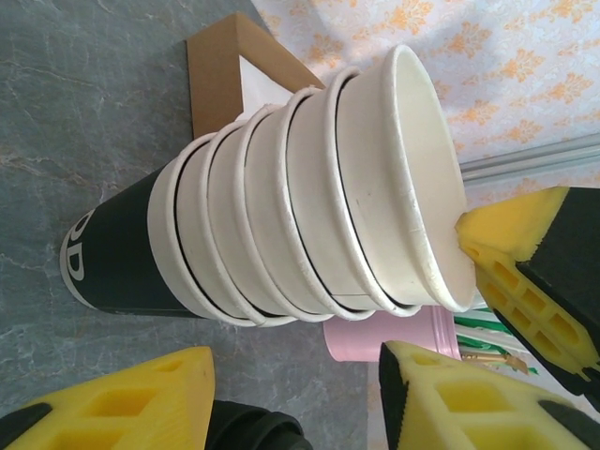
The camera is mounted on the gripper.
Would you say point 463,22 sits under 690 mm away from the camera? Reply YES or NO.
Answer: YES
Find the depth of point 128,68. Answer in mm. A rough figure will do. Leave out the unit.
Answer: 262
Quick one: depth of point 135,229 in mm? A rough figure will do. Leave out the unit.
Answer: 152
Could you estimate how far point 382,262 is from the camera in mm? A rough figure will do. Leave out the unit.
Answer: 109
What's the z-distance of point 427,55 from the camera in mm? A rough figure will do. Leave out the unit.
Answer: 531
What's the range from the camera to point 480,58 in mm? A rough figure will do. Leave out the unit.
Answer: 528
What's the camera depth reading for point 421,426 in mm? A rough figure will do. Leave out the unit.
Answer: 63
